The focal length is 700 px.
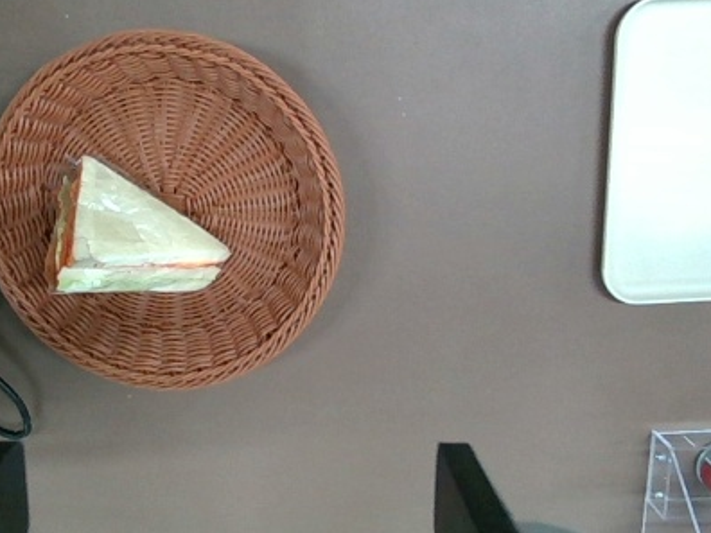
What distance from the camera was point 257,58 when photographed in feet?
1.86

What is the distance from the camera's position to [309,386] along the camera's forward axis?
65.6cm

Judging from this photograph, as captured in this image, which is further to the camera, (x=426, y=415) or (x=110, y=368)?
(x=426, y=415)

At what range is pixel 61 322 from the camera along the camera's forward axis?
1.880 feet

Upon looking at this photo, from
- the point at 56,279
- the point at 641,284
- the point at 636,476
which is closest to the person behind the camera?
the point at 56,279

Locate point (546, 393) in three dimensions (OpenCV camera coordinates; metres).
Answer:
(0.178, 0.119, 0.680)

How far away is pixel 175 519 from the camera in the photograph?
683 millimetres

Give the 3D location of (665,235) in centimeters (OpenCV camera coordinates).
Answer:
(27.2, -2.8, 64.3)

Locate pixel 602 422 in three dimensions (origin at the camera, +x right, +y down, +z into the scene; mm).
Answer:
(233, 147, 694)

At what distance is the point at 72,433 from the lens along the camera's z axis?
0.65 metres

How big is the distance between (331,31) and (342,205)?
0.483ft

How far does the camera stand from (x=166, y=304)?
60.8 centimetres

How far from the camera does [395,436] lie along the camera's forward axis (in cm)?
67.8

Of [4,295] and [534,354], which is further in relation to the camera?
[534,354]

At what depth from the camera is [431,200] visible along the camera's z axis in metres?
0.62

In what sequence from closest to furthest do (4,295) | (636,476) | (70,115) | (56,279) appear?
(56,279) < (70,115) < (4,295) < (636,476)

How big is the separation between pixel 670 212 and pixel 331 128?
0.31 m

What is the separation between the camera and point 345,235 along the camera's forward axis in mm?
618

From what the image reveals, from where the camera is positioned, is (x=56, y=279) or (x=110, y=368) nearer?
(x=56, y=279)

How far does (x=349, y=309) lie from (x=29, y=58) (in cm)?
35.0

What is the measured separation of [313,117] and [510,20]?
0.625 ft

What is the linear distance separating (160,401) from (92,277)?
0.20m

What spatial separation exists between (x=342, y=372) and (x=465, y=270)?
0.483 ft
